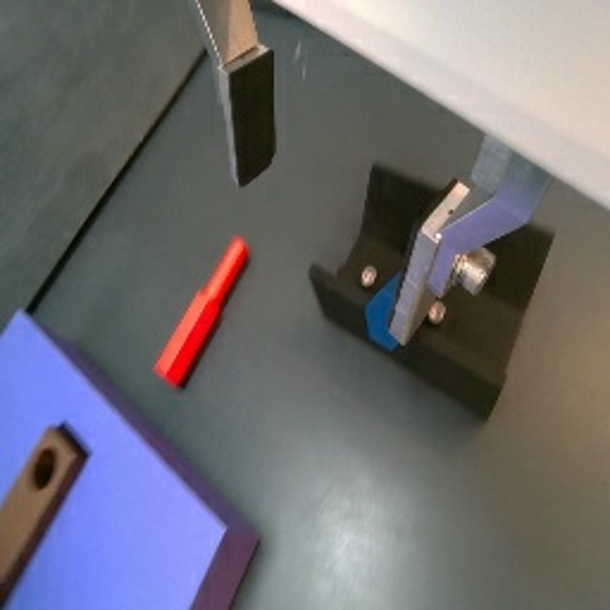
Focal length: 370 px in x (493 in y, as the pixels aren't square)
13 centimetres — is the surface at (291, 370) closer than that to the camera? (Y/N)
N
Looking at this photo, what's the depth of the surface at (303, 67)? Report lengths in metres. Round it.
0.39 metres
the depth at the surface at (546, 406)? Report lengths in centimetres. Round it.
22 centimetres
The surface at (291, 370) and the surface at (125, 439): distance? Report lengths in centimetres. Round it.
11 centimetres
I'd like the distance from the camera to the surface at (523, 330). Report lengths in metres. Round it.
0.24 metres
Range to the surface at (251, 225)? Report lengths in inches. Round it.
13 inches
